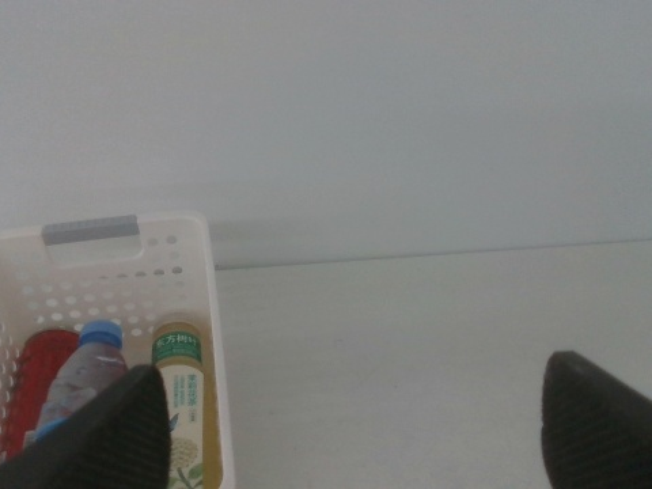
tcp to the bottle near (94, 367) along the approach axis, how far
28.2 cm
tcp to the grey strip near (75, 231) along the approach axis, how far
36.5 cm
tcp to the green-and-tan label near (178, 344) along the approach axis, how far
34.6 cm
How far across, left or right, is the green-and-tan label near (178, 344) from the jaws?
Left: 13.5 cm
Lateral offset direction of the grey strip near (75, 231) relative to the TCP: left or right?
Left
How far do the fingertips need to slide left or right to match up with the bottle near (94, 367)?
Left: 17.8 cm
